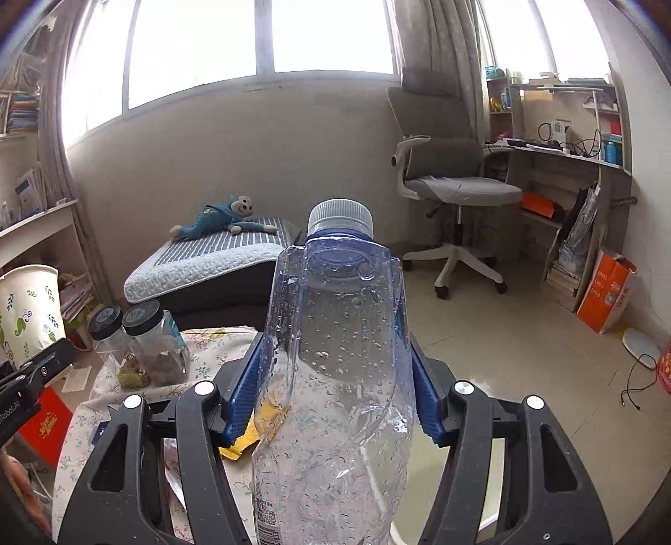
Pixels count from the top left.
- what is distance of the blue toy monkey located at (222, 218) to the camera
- Around 928 millimeters
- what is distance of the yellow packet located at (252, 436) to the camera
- Around 311 millimeters
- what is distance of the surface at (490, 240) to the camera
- Around 1350 millimeters
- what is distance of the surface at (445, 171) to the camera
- Around 1157 millimeters
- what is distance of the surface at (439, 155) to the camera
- Around 1110 millimeters
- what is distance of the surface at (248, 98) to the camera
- Around 987 millimeters
